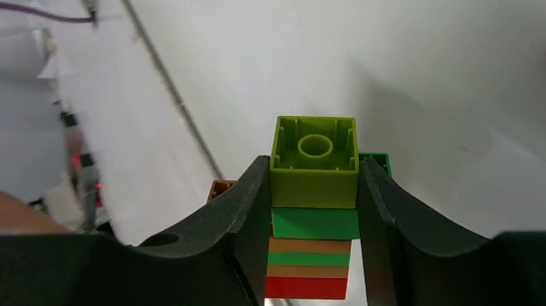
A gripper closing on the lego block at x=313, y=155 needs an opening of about 3.1 centimetres.
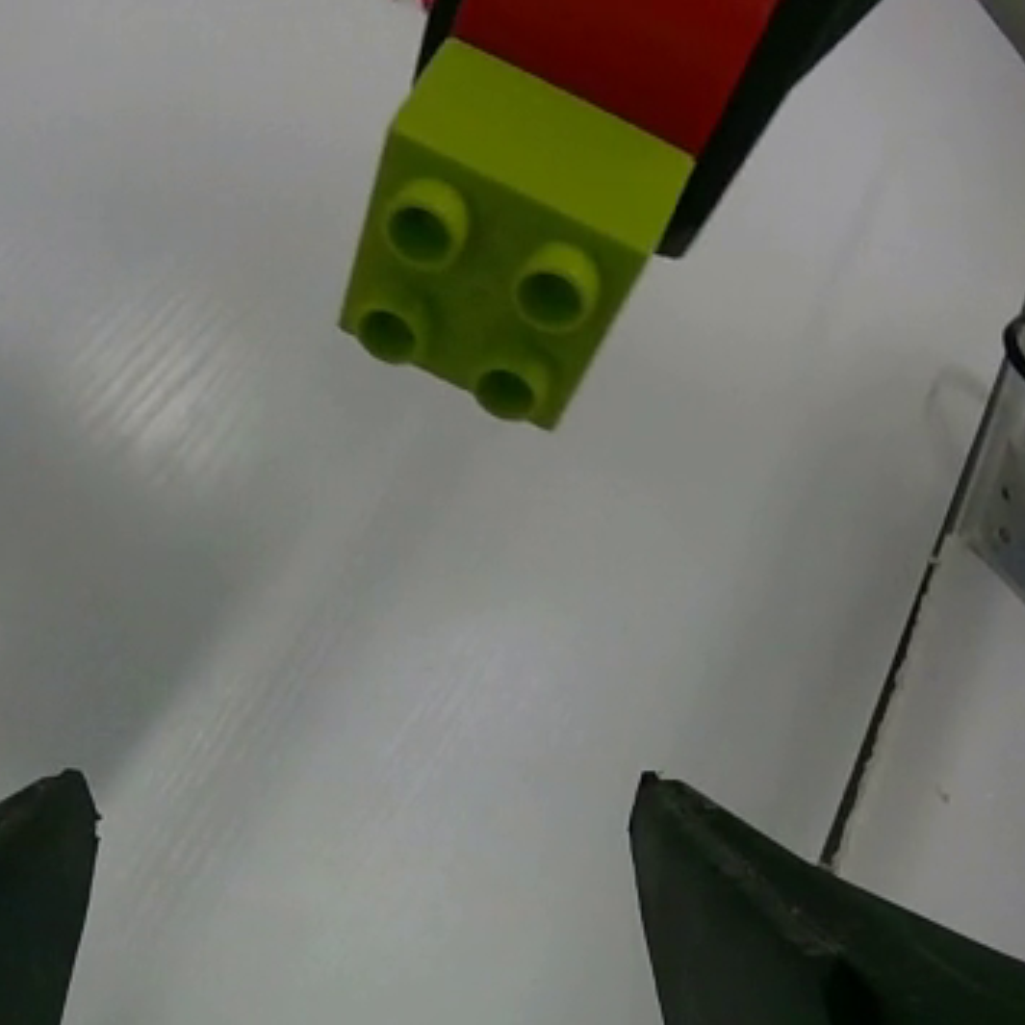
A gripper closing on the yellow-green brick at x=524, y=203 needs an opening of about 3.0 centimetres.
